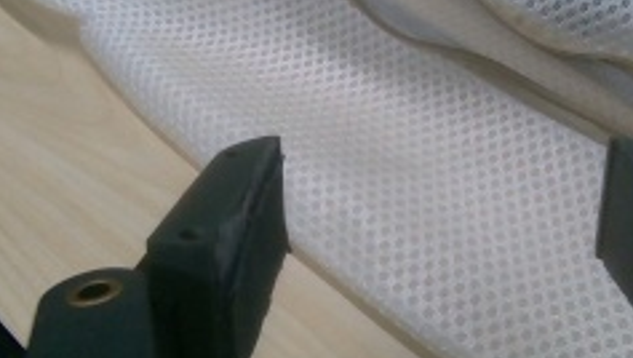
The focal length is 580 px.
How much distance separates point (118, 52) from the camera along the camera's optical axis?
207 mm

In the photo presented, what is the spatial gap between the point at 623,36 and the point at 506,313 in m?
0.081

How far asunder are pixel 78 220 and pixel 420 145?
11.0 centimetres

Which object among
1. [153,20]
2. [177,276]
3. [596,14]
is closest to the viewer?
[177,276]

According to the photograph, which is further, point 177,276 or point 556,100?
point 556,100

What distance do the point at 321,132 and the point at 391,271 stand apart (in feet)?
0.159

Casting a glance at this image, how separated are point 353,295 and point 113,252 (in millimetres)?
75

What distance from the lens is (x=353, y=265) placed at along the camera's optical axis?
166mm

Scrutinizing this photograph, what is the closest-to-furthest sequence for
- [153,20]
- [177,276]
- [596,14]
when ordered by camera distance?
1. [177,276]
2. [596,14]
3. [153,20]

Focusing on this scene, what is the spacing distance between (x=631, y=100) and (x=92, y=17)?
0.182m

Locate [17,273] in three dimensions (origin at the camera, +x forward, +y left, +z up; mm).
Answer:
(190, 89, -28)

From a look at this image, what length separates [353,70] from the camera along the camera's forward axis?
18.7cm

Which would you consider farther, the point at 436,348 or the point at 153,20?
the point at 153,20

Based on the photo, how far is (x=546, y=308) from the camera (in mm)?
149

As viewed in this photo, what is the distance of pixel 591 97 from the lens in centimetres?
16.2

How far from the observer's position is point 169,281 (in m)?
0.070

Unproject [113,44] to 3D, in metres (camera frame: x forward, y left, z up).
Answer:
(0.208, 0.069, 0.047)

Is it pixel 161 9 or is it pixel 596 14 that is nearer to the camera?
pixel 596 14

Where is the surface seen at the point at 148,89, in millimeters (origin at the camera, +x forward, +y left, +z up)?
(202, 56, 30)

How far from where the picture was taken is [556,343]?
0.145 meters

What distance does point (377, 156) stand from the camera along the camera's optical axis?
0.174 meters

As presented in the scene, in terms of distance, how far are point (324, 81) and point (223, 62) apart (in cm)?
3.6

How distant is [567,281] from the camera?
5.93 inches
